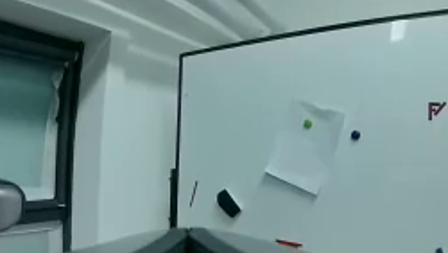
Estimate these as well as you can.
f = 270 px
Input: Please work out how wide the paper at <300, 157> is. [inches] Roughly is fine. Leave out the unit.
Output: 8
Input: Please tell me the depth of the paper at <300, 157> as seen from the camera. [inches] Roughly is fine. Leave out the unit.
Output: 37
